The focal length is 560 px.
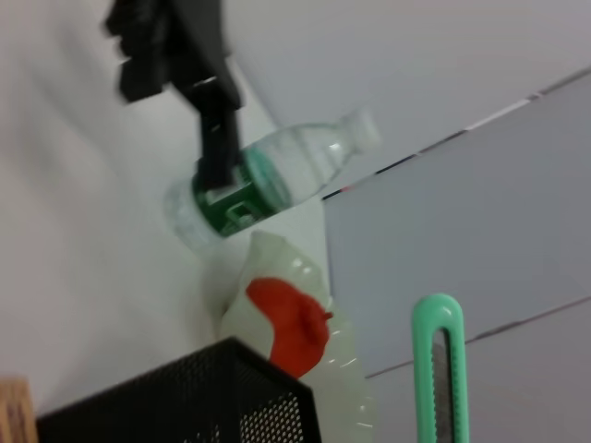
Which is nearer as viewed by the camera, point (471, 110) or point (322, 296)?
point (322, 296)

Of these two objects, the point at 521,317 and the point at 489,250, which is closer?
the point at 521,317

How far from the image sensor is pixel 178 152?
1.714ft

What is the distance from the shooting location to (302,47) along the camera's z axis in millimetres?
853

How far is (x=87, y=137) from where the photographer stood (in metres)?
0.40

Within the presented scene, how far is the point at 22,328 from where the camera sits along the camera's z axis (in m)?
0.27

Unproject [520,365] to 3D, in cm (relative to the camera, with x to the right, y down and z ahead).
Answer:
(21.3, 14.0, 55.0)

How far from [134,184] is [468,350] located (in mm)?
383

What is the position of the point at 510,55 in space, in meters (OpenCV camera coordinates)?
(0.313, -0.251, 0.848)

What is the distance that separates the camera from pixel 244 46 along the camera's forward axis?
85.6 cm

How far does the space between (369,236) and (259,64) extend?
0.32m

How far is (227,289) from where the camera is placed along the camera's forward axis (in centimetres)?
49.0

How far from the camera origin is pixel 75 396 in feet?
0.93

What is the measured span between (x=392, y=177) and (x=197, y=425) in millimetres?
748

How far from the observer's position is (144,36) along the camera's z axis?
264mm

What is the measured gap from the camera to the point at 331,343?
551 millimetres

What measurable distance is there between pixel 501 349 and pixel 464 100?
17.71 inches

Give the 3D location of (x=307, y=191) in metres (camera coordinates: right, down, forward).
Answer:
(0.005, -0.024, 0.434)

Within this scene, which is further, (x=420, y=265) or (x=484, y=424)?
(x=420, y=265)

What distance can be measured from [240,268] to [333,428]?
0.17 m

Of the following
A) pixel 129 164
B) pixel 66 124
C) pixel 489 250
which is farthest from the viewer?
pixel 489 250

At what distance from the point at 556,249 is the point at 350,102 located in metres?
0.40

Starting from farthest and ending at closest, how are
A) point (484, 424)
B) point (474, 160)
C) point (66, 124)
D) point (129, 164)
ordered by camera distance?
point (474, 160) → point (484, 424) → point (129, 164) → point (66, 124)
